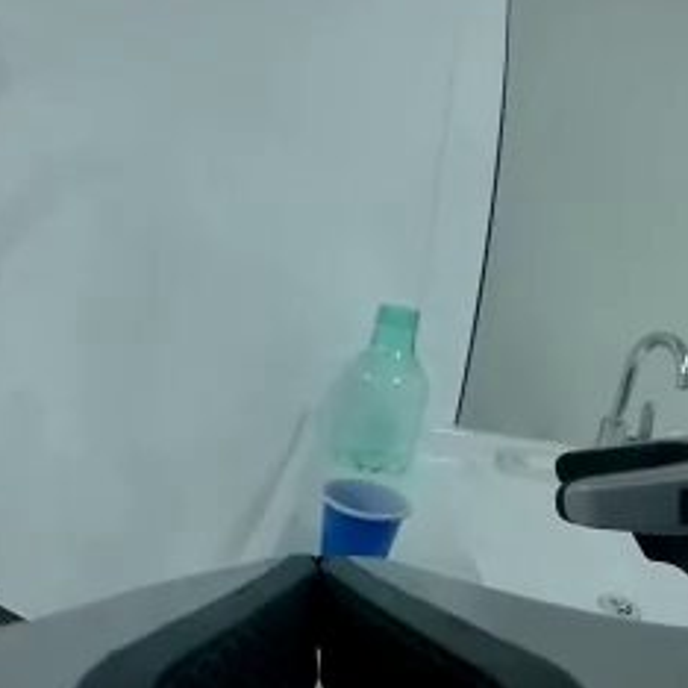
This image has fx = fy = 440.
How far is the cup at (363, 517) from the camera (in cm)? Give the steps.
Actual span ≈ 6.0 cm
Opposite edges: (321, 514), (400, 520)
Span in the image = sqrt((400 - 321)^2 + (520 - 514)^2) = 79 px
Depth = focal length * actual span / span in the image = 440 * 6.0 / 79 = 33.4 cm
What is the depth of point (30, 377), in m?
0.892
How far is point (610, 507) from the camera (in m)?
0.201
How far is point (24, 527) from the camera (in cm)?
91.7
